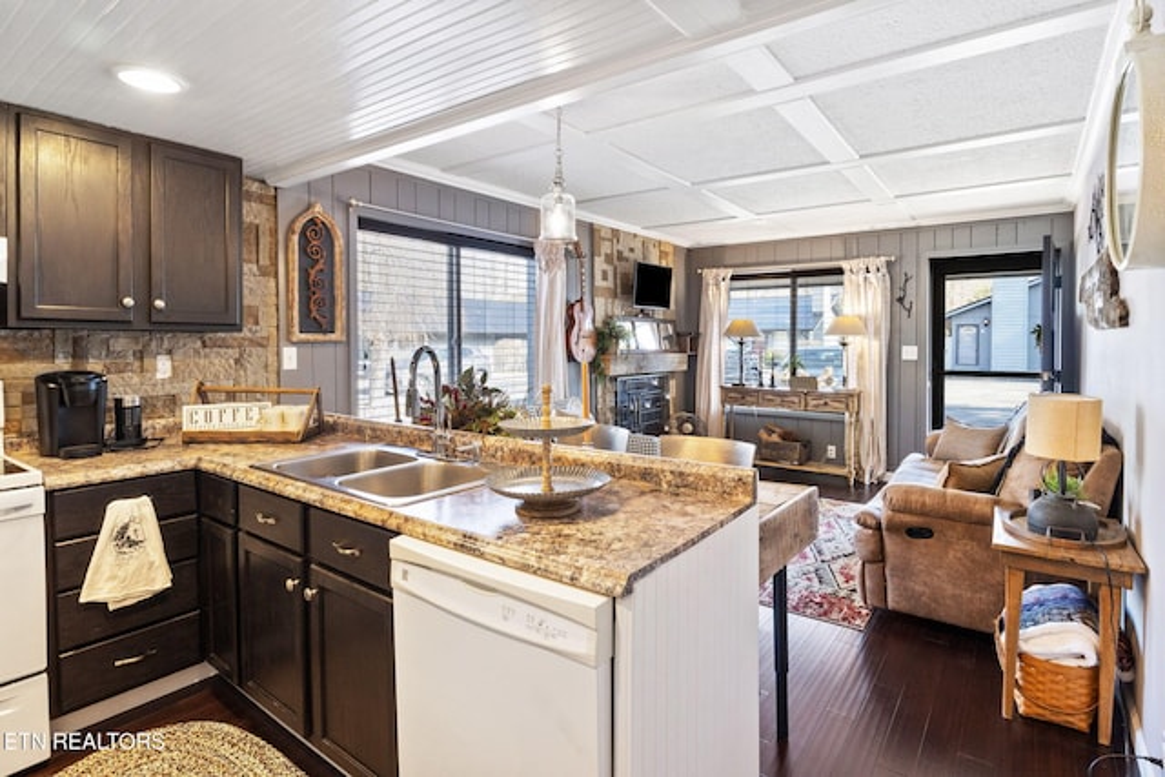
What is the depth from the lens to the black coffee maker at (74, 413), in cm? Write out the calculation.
Opposite edges: (70, 369), (70, 457)
Actual size across the line of sight ~ 33.8 cm
Size in the image = 457 - 369 = 88 px
Focal length ~ 630 px
Depth = focal length * actual size / size in the image = 630 * 33.8 / 88 = 242.0 cm
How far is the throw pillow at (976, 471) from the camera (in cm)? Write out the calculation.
Opposite edges: (940, 472), (1001, 474)
Actual size across the line of sight ~ 28.6 cm
Size in the image = sqrt((1001 - 940)**2 + (474 - 472)**2) = 61 px
Depth = focal length * actual size / size in the image = 630 * 28.6 / 61 = 295.4 cm
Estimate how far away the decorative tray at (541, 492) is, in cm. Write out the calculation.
Opposite edges: (486, 484), (612, 480)
Actual size across the line of sight ~ 33.2 cm
Size in the image = sqrt((612 - 486)**2 + (484 - 480)**2) = 126 px
Depth = focal length * actual size / size in the image = 630 * 33.2 / 126 = 166.0 cm
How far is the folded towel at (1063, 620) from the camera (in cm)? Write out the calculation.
Opposite edges: (1059, 583), (1059, 664)
Actual size across the line of sight ~ 29.5 cm
Size in the image = 664 - 583 = 81 px
Depth = focal length * actual size / size in the image = 630 * 29.5 / 81 = 229.4 cm
